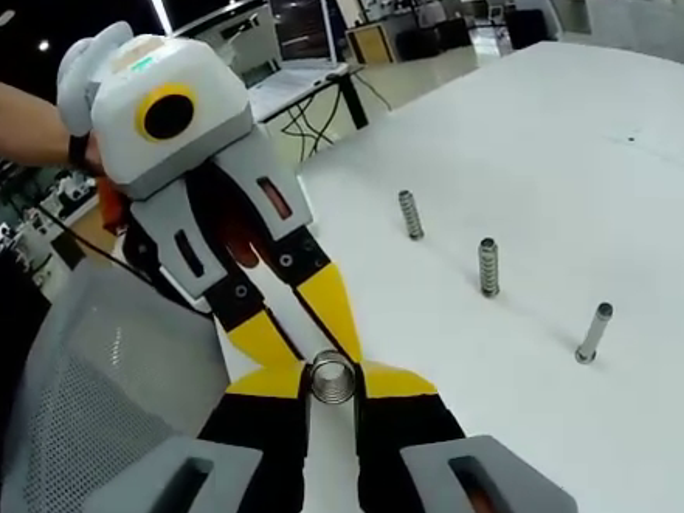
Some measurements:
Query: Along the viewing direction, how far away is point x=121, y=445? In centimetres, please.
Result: about 19.4 cm
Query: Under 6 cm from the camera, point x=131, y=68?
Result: nope
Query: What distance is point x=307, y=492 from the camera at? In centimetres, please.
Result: about 19.3 cm
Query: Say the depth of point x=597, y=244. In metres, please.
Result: about 0.247 m
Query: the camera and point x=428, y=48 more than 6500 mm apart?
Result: nope
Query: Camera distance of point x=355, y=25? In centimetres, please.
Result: about 447.5 cm
